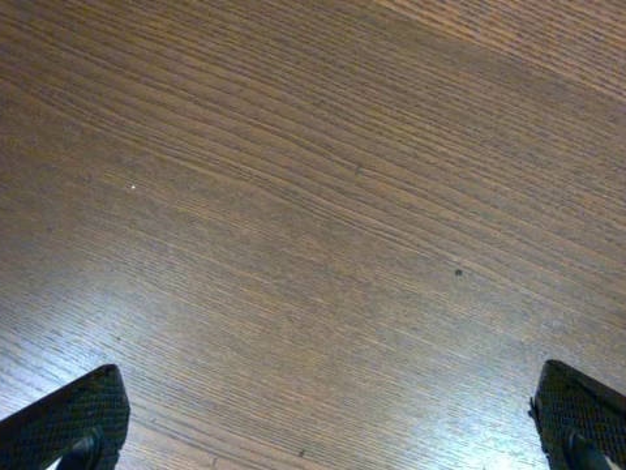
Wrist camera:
What is the true 3D distance from point <78, 154> to point <82, 77> in mm? Digits only. 40
How far back from the lens is point <123, 323> in mm? Digits only. 249
Tell me the distance from the viewpoint to point <82, 77>. [mm] Digits only. 225
How far away does point <73, 186> sit from the point where this was shot in mm? Digits only. 237
Find the depth of point <78, 154>. [mm] Digits only. 233
